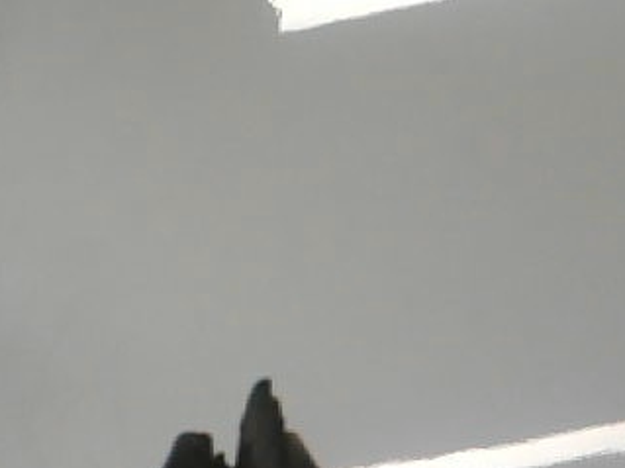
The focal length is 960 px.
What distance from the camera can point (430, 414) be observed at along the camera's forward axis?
0.483m

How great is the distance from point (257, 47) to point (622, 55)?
19.8 cm

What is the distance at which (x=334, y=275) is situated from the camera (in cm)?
50.5

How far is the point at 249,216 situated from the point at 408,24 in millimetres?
141

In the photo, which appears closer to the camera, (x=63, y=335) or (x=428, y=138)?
(x=63, y=335)

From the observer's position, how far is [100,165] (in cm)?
51.9

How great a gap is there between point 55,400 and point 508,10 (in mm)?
325

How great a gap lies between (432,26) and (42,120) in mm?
222

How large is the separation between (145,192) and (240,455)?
41.4cm

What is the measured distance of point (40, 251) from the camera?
50.5cm

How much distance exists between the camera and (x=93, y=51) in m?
0.538

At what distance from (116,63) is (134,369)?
173 millimetres

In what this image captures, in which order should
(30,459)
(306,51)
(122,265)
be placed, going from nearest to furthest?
1. (30,459)
2. (122,265)
3. (306,51)

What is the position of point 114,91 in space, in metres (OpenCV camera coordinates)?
(-0.110, -0.079, 0.531)

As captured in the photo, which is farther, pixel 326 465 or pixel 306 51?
pixel 306 51

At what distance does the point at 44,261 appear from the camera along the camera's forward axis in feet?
1.651

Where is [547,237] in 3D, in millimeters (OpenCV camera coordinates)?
(122, 2, 513)

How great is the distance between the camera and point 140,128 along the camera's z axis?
52.6 centimetres

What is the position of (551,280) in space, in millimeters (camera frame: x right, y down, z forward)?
(123, 25, 506)

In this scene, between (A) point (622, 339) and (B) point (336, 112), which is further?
(B) point (336, 112)

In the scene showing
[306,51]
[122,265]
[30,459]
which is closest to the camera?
[30,459]

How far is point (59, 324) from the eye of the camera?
493mm

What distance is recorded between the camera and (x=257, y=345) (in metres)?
0.493
